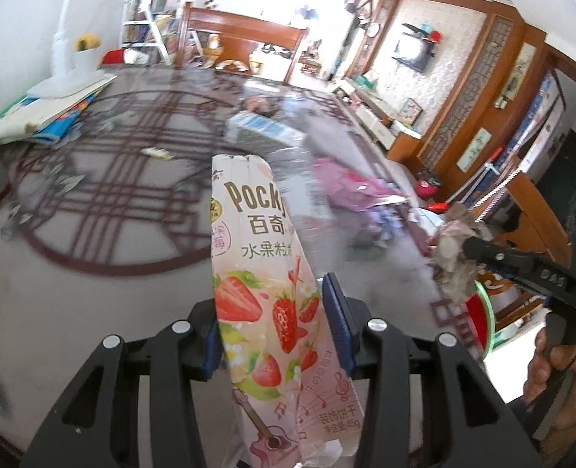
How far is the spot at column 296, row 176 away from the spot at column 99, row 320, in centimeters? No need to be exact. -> Just about 22cm.
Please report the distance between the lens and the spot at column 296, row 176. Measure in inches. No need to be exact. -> I'd estimate 9in.
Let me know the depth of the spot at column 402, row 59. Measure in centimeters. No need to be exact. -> I'd estimate 248cm.
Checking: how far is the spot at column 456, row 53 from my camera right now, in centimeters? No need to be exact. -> Around 167cm.
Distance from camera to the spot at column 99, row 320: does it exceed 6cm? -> yes
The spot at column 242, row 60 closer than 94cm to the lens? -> yes
